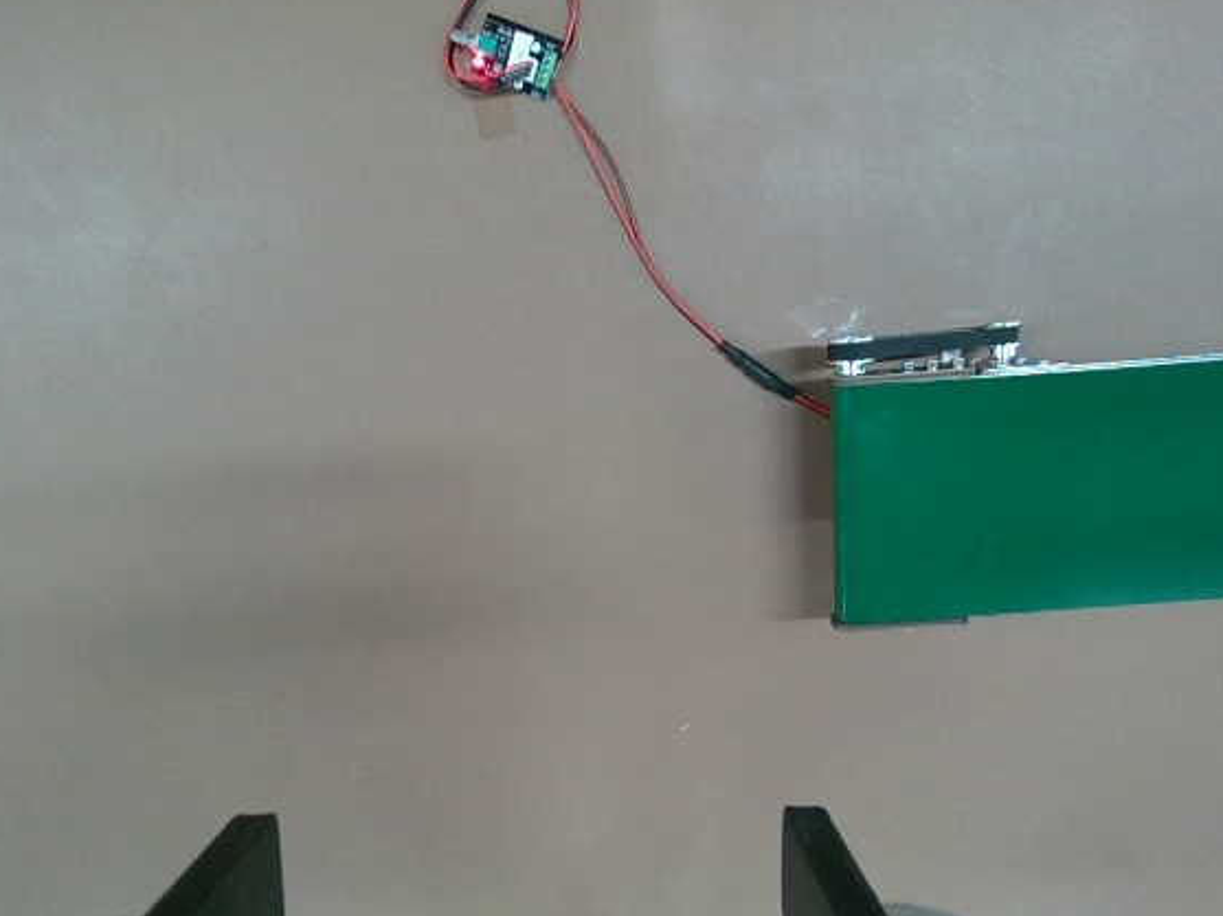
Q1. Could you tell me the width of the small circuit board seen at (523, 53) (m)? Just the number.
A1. 0.048

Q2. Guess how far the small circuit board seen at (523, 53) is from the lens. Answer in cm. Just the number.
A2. 50.4

